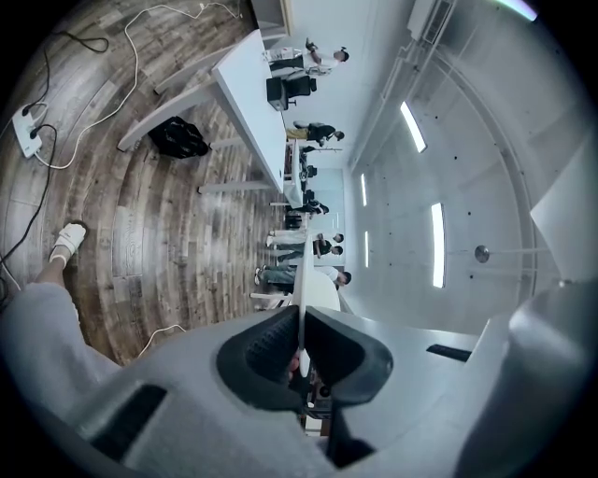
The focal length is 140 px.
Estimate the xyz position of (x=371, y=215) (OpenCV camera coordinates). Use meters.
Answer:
(2.899, -0.908, 5.265)

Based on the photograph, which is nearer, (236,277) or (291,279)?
(236,277)

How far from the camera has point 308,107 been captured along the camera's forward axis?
3132mm

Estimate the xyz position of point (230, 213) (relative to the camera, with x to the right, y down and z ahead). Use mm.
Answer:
(-809, -290, 1565)

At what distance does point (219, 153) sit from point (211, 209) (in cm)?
61.4

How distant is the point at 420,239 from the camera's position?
2.92m

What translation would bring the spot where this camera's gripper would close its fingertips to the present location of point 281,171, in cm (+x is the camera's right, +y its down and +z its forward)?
(-13.6, -55.1, 88.4)

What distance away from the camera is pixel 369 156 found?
14.079 feet

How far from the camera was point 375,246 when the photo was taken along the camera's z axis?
5.14 m

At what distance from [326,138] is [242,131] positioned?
3.41 m

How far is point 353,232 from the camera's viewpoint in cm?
529.2

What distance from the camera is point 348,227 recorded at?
5319mm

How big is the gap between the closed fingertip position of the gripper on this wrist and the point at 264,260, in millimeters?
2776

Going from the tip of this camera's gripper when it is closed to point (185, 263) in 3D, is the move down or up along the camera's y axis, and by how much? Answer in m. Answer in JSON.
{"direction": "down", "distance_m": 0.149}

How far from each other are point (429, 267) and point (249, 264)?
385.8 centimetres

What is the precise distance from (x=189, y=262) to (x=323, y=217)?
16.078 feet

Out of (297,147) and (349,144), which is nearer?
(297,147)

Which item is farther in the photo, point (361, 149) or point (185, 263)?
point (361, 149)

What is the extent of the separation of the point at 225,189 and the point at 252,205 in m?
1.19

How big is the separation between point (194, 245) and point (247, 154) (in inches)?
60.82

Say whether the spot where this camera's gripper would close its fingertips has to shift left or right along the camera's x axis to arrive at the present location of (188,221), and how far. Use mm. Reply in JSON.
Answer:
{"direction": "left", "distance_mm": 886}

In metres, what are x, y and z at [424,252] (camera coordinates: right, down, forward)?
(3.073, 0.361, 2.785)

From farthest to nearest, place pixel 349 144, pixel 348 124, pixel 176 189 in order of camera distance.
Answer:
pixel 349 144 > pixel 348 124 > pixel 176 189

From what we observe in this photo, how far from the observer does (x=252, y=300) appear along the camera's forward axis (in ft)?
7.00

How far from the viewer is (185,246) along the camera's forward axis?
36.63 inches

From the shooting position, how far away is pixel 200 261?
3.572 feet

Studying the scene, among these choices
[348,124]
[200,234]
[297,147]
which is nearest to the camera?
[200,234]
